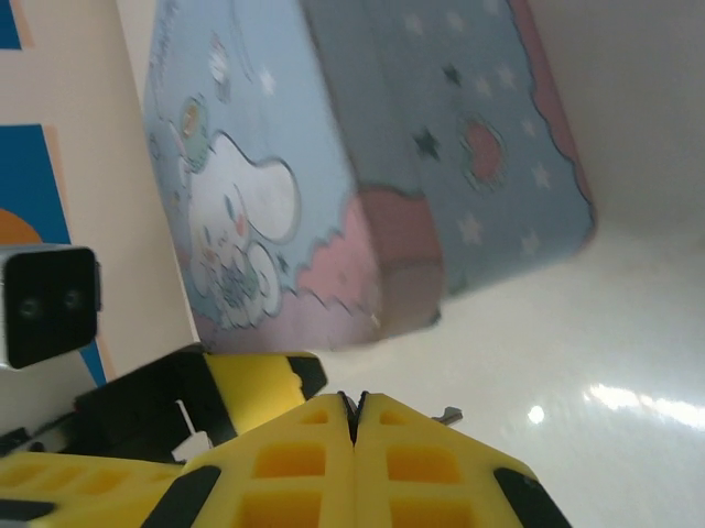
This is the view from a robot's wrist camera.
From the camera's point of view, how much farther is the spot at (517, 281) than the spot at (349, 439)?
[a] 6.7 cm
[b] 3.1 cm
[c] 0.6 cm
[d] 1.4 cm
[a]
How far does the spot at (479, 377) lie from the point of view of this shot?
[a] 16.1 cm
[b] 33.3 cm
[a]
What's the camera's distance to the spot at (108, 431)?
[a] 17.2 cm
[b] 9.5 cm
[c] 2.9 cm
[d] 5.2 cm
[a]
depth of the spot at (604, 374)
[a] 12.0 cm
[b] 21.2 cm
[a]
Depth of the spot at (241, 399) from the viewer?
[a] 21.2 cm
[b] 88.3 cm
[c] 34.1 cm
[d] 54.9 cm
[a]
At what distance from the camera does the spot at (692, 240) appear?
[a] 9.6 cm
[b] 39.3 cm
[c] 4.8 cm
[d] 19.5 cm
[a]
